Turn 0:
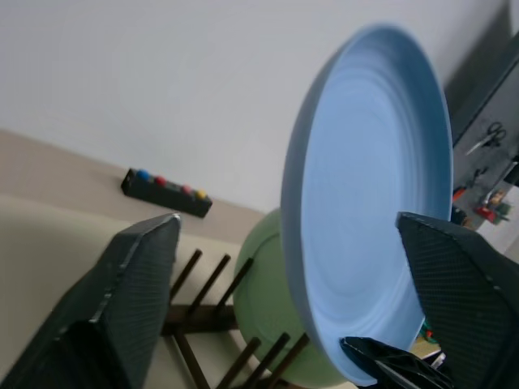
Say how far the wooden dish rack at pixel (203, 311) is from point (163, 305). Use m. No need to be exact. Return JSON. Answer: {"estimate_m": 0.22}
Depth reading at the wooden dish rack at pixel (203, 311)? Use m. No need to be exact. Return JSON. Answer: {"estimate_m": 0.30}
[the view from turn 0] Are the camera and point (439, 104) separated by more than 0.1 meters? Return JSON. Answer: {"estimate": true}
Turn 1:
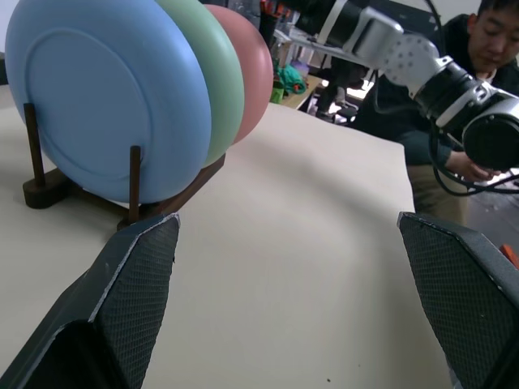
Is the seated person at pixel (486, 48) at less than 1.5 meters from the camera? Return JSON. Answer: {"estimate": true}
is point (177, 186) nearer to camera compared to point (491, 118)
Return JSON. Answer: {"estimate": true}
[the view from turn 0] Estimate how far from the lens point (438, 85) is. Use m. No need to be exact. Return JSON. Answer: {"estimate_m": 0.22}
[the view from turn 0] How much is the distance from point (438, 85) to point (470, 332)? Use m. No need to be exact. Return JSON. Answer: {"estimate_m": 0.20}
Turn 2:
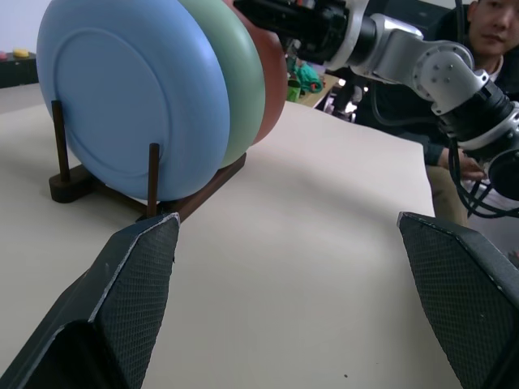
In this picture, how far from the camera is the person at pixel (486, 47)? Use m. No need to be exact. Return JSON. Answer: {"estimate_m": 0.86}
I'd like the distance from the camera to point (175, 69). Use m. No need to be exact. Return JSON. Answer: {"estimate_m": 0.21}
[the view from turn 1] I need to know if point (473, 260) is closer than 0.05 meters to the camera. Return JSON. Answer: {"estimate": false}
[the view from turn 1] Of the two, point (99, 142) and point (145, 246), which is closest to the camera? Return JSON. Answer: {"estimate": "point (145, 246)"}
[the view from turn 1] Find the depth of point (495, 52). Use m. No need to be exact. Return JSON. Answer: {"estimate_m": 0.85}
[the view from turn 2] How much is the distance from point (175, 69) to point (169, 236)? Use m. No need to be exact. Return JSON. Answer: {"estimate_m": 0.16}
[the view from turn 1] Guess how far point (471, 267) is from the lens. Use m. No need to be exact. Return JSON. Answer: {"estimate_m": 0.07}
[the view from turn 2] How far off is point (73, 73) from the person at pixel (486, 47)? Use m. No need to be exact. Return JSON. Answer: {"estimate_m": 1.03}
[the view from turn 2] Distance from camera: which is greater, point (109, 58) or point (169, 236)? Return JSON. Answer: {"estimate": "point (109, 58)"}
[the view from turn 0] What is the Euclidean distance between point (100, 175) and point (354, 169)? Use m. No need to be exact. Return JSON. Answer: {"estimate_m": 0.38}
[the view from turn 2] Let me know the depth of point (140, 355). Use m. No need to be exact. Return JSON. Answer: {"estimate_m": 0.07}
